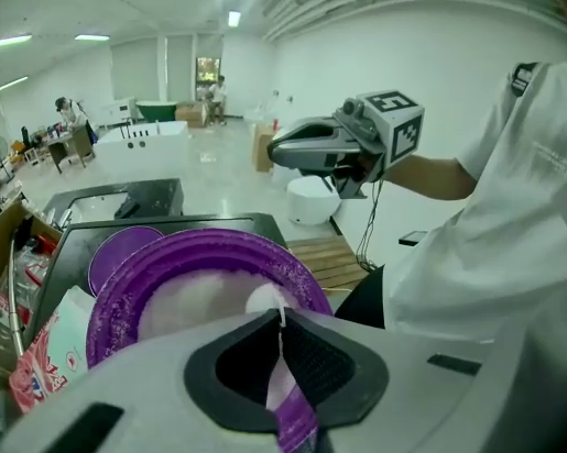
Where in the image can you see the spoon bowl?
(266, 300)

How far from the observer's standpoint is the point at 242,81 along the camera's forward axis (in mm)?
3522

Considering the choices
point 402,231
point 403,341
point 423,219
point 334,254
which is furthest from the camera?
point 334,254

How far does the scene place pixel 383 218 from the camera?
142.4 cm

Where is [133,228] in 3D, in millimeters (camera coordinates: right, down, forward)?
(-313, 3, 275)

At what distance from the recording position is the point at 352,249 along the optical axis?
5.933ft

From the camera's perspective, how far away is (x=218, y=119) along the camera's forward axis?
4060mm

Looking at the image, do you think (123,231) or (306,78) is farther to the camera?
(306,78)

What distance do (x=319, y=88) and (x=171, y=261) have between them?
3045mm

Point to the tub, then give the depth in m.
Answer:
(138,276), 0.109 m

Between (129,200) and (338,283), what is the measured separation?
5.355ft

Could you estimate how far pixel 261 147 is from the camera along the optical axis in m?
2.448

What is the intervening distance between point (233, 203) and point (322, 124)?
6.537 ft

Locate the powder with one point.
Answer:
(193, 302)

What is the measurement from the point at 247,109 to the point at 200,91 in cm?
139.9

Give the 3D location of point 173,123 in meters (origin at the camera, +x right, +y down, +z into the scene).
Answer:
(-1.798, -1.715, 2.167)

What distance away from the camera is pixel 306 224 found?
2.045m

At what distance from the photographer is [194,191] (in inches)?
81.33

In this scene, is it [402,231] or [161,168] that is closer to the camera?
[402,231]

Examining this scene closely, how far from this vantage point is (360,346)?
2.24 inches
